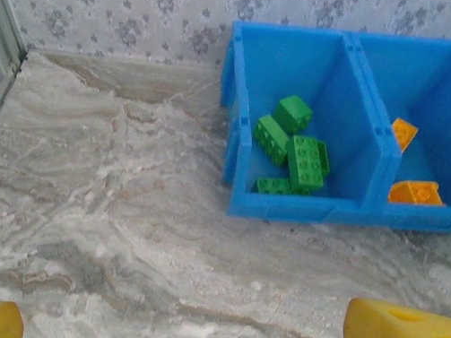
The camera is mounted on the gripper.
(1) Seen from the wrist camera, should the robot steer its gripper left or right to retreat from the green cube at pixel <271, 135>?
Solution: left
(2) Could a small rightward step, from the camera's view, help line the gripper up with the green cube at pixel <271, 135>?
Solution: yes
